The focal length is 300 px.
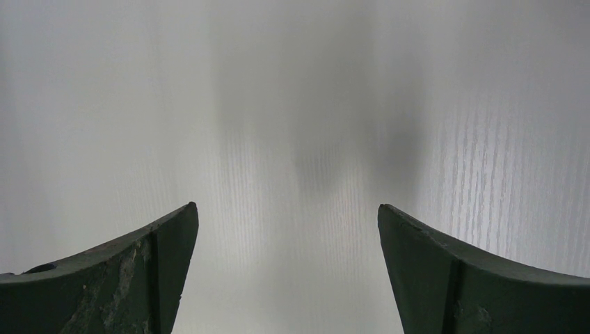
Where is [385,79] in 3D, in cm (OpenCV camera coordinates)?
(6.1, -6.0, 20.1)

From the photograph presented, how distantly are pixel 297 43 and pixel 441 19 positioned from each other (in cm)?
9.5

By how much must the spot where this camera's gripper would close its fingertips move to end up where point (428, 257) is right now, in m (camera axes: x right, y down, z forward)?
(0.046, 0.008, -0.055)

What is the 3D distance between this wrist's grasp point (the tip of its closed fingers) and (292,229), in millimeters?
97

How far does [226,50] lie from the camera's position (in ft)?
0.778

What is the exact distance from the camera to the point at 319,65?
21.5cm

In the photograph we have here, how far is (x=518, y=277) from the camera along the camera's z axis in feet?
0.209

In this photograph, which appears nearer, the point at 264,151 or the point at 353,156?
the point at 353,156

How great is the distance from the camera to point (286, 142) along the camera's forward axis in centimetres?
23.2

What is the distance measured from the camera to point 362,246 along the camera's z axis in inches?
8.81

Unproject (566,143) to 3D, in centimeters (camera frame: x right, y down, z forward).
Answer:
(15.8, -1.5, 17.3)

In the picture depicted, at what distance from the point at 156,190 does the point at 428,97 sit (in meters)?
0.245

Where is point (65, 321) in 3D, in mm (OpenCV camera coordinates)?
(-48, 32, 62)

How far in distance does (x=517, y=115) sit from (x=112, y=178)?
344 millimetres

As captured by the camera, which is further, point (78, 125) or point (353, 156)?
point (78, 125)

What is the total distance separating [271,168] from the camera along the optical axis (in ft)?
0.786

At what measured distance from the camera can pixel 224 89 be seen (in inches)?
9.57

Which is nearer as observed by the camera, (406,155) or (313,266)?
(406,155)

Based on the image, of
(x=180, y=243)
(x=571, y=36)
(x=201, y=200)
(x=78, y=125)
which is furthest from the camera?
(x=78, y=125)

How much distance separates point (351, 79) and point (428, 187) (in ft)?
0.298

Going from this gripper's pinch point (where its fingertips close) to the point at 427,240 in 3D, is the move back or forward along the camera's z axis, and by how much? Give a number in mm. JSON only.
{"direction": "back", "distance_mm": 52}

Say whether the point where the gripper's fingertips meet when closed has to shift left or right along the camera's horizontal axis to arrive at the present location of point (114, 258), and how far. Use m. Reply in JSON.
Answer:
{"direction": "left", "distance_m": 0.045}

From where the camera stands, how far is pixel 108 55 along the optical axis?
279mm

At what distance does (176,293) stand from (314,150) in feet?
0.451

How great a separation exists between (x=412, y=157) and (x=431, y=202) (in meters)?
0.033

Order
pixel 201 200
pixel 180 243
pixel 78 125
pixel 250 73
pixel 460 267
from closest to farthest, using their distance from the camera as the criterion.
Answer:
pixel 460 267, pixel 180 243, pixel 250 73, pixel 201 200, pixel 78 125

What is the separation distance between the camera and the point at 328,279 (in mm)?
238
